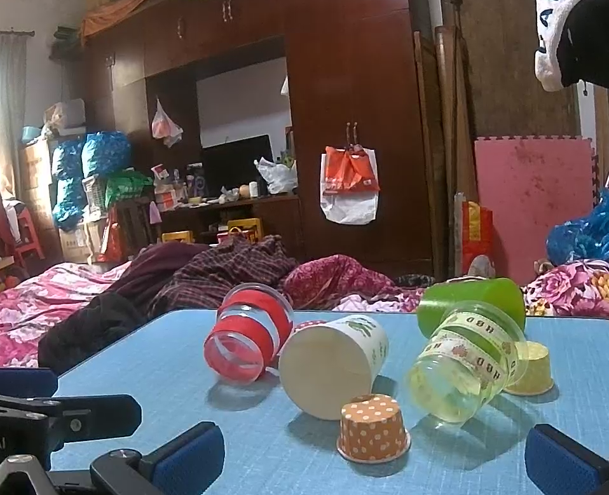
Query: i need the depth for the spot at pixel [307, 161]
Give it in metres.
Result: 2.76 metres.
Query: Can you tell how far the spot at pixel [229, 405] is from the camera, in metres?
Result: 0.36 metres.
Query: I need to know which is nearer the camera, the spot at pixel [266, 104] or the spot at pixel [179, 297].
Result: The spot at pixel [179, 297].
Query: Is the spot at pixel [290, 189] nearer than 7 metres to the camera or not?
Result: Yes.
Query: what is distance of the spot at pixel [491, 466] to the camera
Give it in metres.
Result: 0.24 metres.
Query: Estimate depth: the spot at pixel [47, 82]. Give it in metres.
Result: 3.60 metres.
